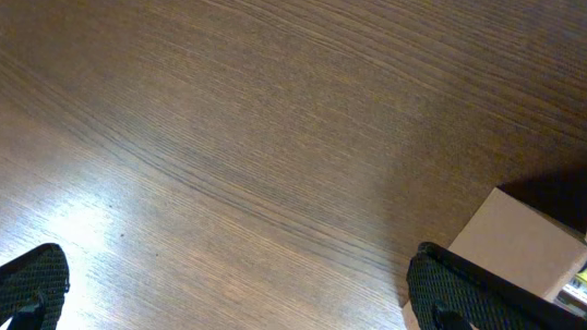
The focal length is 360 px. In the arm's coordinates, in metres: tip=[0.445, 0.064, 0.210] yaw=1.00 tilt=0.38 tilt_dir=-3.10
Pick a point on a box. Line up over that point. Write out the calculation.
Box: at (513, 241)
Spot straight below the gripper: (300, 137)
Gap right in the picture ≈ 0.144 m
Gap up in the picture ≈ -0.054 m
Picture right, in the arm's axes = (cos(yaw), sin(yaw)) = (cos(1.00), sin(1.00)) = (0.540, 0.841)
Picture up, in the arm's axes = (-sin(yaw), cos(yaw)) = (-0.841, 0.540)
Move = gap right * picture right + gap up * picture up = 0.144 * (0.540, 0.841) + (-0.054) * (-0.841, 0.540) = (0.123, 0.092) m
New position = tip + move = (0.445, 0.064) + (0.123, 0.092) = (0.568, 0.156) m
Distance to move = sqrt(0.123^2 + 0.092^2) = 0.154 m
Already lined up (within 0.02 m)? 0.154 >= 0.02, so no
